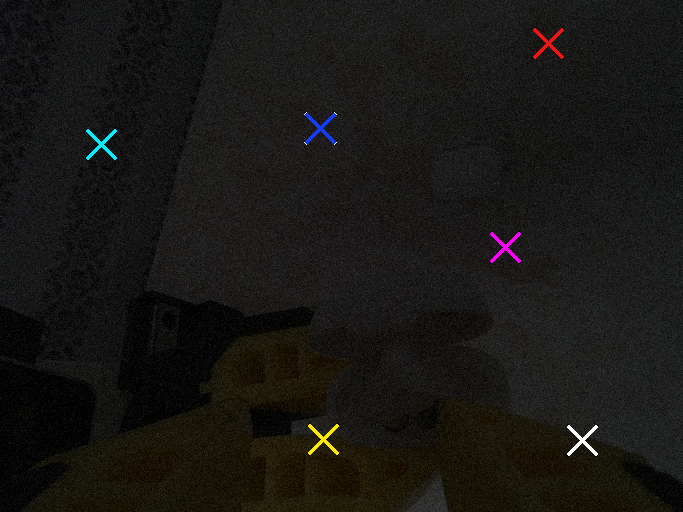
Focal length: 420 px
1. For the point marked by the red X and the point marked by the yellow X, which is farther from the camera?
The farther one is the point marked by the red X.
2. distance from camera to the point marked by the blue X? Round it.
Somewhere near 0.49 m.
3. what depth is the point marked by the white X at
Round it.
The depth is 0.07 m.
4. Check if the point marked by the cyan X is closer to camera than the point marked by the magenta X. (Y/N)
N.
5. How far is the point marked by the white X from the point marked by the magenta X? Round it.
Somewhere around 0.30 m.
